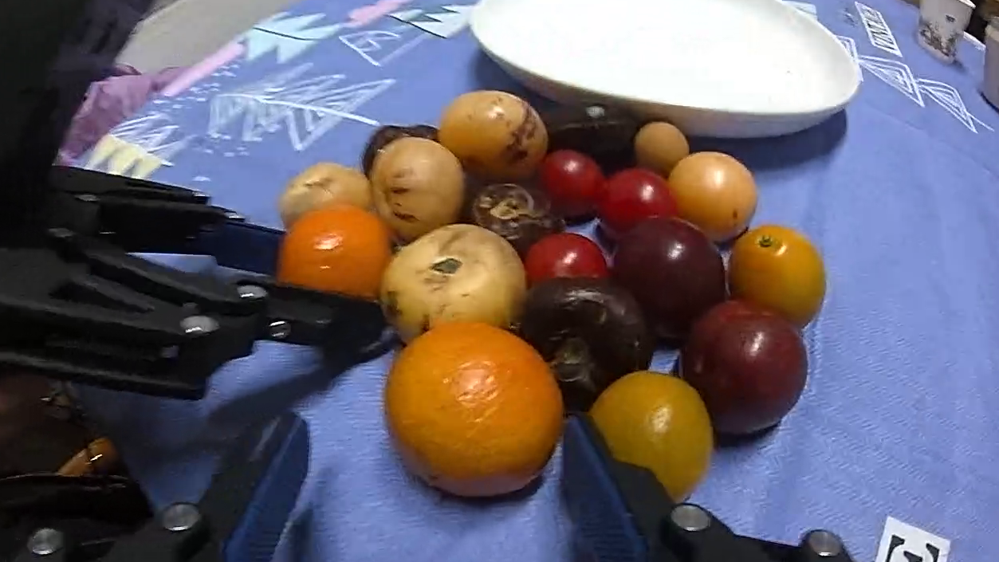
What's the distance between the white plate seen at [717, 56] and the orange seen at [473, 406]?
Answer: 29.8 centimetres
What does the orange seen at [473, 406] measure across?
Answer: 4.4 centimetres
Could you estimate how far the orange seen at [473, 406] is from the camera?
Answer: 10.7 centimetres
